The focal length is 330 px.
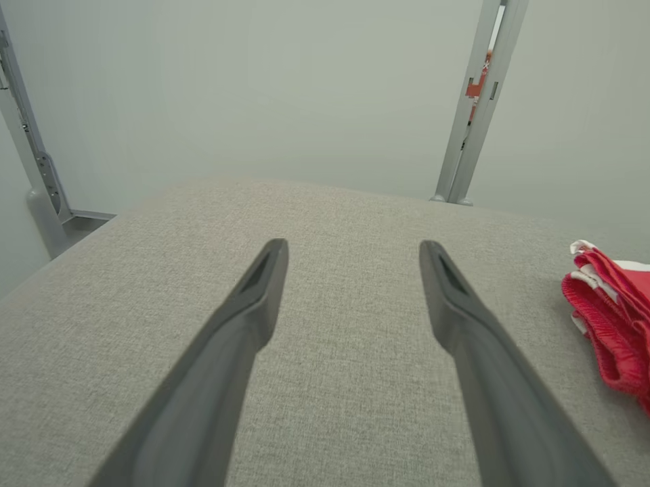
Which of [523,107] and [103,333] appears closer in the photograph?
[103,333]

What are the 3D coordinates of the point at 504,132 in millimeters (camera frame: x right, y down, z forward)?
(379, -235, 667)

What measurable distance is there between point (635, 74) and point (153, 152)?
1.03 meters

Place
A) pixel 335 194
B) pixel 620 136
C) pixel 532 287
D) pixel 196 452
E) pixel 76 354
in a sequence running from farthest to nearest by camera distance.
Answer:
pixel 620 136 → pixel 335 194 → pixel 532 287 → pixel 76 354 → pixel 196 452

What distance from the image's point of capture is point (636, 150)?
63.8 cm

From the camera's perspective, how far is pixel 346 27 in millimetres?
607

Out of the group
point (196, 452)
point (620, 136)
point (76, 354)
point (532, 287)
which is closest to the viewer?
point (196, 452)

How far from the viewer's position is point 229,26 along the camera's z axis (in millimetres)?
630

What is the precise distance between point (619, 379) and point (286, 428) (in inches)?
7.98

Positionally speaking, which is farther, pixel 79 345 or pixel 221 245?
pixel 221 245

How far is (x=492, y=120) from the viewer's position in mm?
658

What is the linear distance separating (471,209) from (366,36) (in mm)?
413

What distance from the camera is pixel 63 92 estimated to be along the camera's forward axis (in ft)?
2.42

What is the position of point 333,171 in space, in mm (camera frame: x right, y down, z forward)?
(22, -169, 766)

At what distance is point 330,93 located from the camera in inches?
26.54

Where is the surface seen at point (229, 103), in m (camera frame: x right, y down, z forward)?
(-0.205, -0.302, 0.711)

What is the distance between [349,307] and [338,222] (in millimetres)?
129

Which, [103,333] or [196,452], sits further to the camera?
[103,333]

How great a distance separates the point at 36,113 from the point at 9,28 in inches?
6.98

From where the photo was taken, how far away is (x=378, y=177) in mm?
759

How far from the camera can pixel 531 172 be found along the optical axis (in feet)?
2.30

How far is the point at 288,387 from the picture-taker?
0.680ft

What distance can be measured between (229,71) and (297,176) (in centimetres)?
26.1
